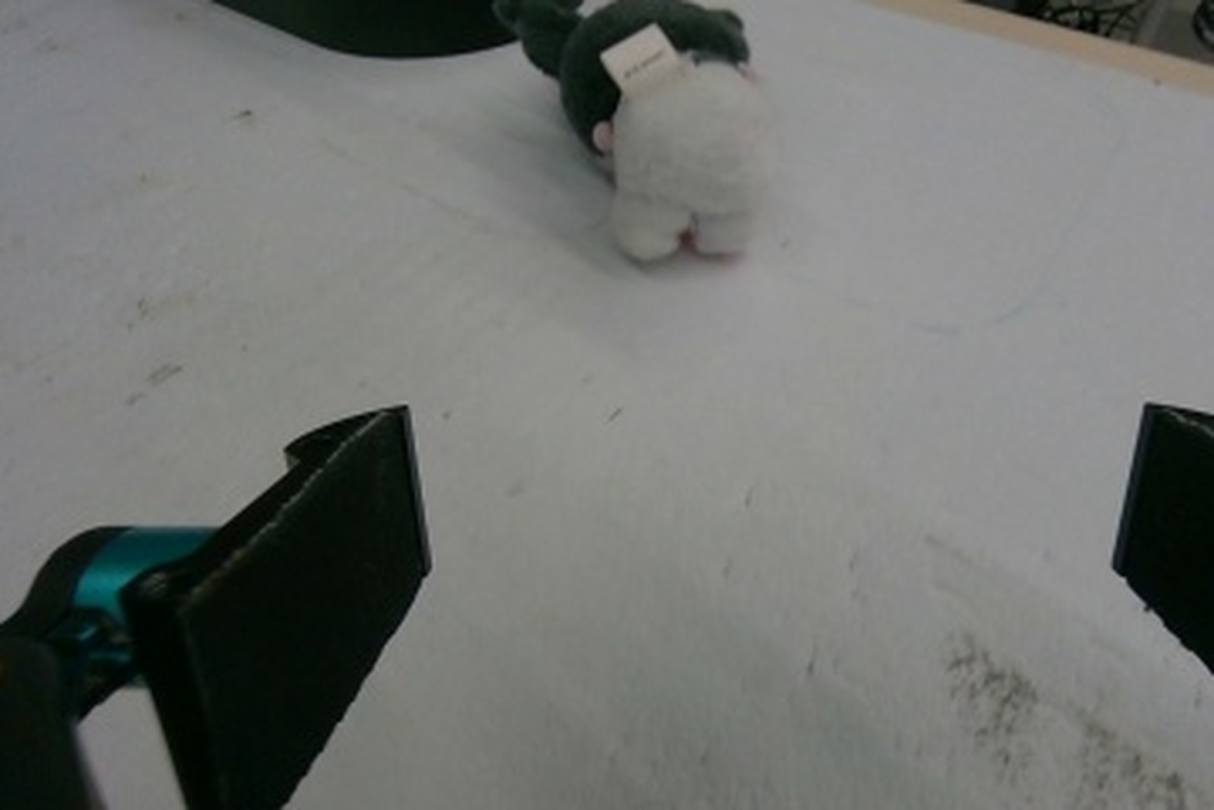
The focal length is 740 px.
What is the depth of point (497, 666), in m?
0.150
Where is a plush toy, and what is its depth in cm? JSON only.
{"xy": [679, 129], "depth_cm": 19.7}
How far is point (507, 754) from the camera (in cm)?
13.9
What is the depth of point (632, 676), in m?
0.149
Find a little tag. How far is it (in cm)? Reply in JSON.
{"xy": [639, 59], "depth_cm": 19.6}
